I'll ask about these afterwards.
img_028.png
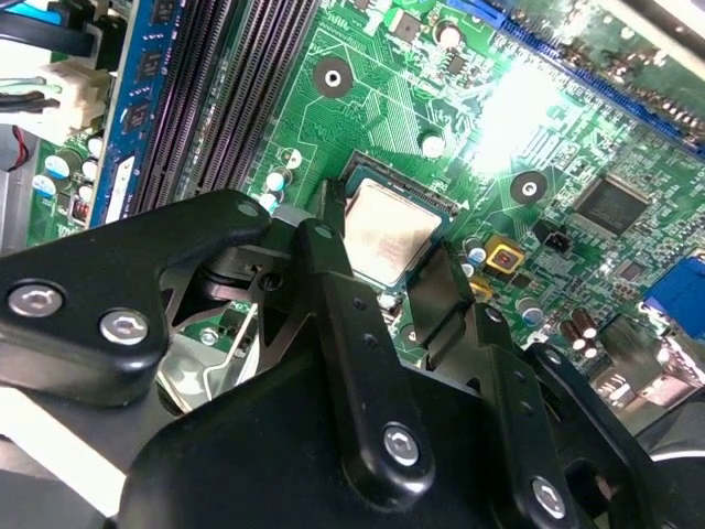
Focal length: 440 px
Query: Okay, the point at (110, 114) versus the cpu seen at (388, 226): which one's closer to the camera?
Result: the point at (110, 114)
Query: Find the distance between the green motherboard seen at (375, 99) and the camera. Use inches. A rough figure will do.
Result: 5 inches
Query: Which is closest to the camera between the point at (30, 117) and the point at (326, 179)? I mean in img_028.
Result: the point at (30, 117)
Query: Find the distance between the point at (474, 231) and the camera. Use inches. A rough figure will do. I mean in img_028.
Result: 6 inches
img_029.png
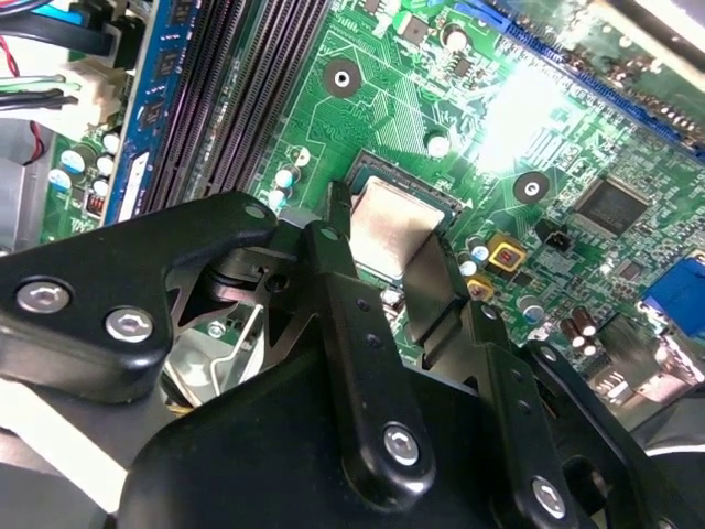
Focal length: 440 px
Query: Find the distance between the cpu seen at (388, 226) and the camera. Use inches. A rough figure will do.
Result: 6 inches
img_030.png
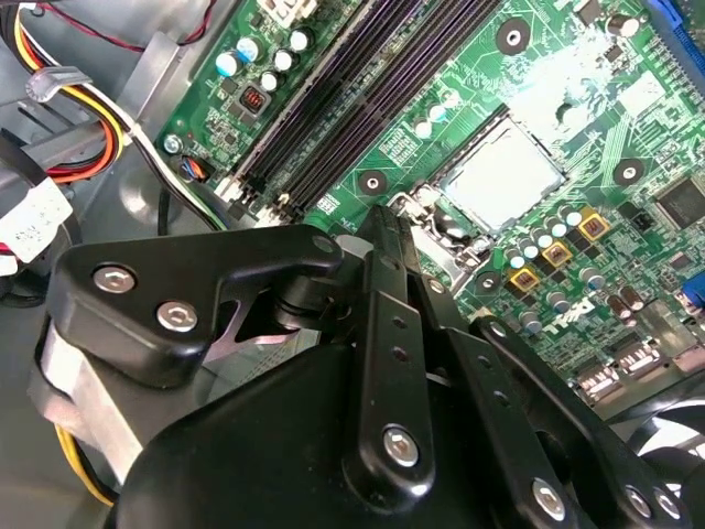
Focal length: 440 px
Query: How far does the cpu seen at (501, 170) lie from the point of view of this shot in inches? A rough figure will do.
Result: 7 inches
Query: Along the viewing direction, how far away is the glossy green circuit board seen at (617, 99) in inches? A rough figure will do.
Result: 7 inches
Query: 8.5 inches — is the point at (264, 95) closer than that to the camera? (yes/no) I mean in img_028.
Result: yes
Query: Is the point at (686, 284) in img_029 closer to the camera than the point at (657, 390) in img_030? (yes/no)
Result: yes
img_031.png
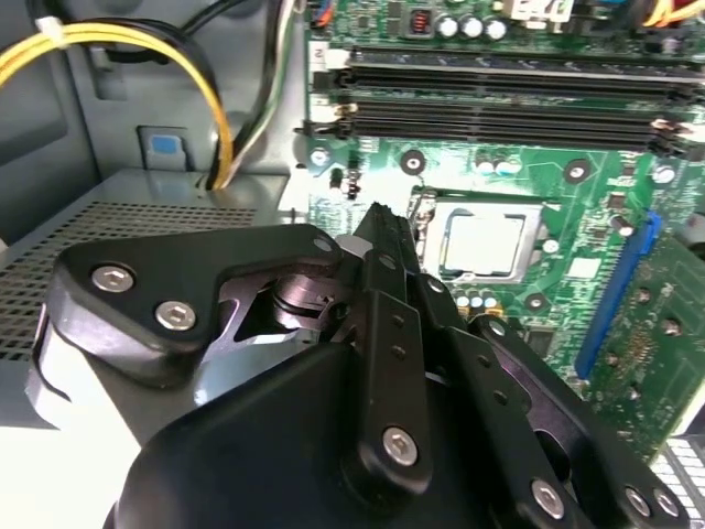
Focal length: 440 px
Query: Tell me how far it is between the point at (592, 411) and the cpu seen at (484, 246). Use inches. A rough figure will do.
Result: 5 inches
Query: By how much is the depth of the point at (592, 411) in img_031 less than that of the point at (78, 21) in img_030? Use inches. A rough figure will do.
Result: 3 inches
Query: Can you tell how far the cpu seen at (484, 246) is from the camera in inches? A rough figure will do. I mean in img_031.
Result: 9 inches
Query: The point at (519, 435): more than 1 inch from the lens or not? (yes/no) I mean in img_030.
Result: yes
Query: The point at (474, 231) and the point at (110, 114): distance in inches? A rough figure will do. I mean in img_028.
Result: 5 inches
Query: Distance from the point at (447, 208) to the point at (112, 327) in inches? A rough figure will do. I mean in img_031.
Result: 7 inches
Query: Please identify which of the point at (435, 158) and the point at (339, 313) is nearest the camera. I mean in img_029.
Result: the point at (339, 313)
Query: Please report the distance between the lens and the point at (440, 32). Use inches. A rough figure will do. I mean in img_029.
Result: 5 inches
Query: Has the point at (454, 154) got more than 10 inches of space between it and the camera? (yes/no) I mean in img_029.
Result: no
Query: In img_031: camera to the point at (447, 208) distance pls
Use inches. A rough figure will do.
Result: 8 inches
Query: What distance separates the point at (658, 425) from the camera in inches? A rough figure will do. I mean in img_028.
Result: 5 inches
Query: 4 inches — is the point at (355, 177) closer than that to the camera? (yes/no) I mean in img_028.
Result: no
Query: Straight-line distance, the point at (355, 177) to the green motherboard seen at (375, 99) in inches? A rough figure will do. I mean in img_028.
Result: 1 inch
